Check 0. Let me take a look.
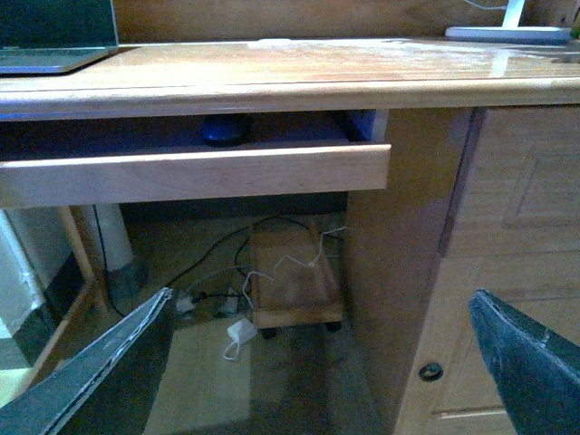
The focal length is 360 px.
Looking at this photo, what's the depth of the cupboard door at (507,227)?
0.451 meters.
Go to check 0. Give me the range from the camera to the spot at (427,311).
0.525 meters.
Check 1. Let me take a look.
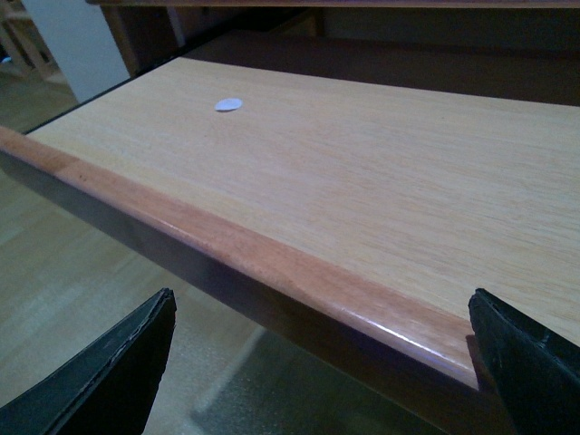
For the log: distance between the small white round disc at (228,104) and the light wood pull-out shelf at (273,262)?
0.220 meters.
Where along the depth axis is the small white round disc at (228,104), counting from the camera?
0.326 meters.
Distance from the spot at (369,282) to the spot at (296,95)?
0.228 meters.
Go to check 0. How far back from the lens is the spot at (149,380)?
0.085 meters.
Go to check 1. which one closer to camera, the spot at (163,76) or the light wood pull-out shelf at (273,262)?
The light wood pull-out shelf at (273,262).
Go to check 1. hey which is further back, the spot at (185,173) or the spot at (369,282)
The spot at (185,173).
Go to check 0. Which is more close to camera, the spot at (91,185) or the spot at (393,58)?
The spot at (91,185).
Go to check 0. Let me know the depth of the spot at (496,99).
0.356 meters.
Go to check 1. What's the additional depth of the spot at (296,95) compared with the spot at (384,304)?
0.191 meters.
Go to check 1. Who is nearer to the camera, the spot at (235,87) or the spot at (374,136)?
The spot at (374,136).
